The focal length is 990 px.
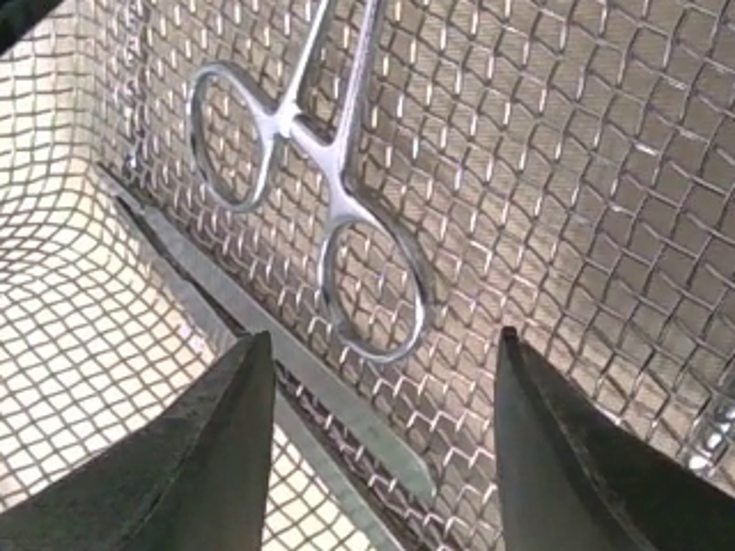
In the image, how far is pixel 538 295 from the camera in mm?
156

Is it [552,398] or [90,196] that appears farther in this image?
[90,196]

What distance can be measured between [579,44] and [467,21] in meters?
0.02

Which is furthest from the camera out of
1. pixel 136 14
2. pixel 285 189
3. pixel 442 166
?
pixel 136 14

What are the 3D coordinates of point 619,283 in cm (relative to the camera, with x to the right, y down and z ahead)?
(3.7, 0.1, 14.5)

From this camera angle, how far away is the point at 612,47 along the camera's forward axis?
0.13 meters

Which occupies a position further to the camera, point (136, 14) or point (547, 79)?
point (136, 14)

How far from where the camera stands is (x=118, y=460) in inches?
3.82

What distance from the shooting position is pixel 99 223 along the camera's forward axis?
0.26m

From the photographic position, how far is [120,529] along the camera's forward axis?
0.08 metres

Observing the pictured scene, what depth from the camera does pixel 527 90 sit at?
5.71 inches

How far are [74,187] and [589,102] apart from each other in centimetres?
15.2

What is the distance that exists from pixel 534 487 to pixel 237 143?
0.12 metres

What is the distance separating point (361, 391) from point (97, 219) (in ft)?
0.32

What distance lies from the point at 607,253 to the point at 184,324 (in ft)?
0.43

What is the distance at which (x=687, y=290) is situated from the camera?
0.14 meters

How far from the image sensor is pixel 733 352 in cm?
13.3

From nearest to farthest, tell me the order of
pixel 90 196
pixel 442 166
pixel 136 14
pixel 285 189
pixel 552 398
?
pixel 552 398 → pixel 442 166 → pixel 285 189 → pixel 136 14 → pixel 90 196

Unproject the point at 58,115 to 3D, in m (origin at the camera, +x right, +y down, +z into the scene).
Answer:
(-0.074, -0.038, 0.237)

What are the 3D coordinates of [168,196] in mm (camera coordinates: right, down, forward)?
(-47, -19, 236)

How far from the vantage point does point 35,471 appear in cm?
21.9

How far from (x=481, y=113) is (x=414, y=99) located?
14 mm
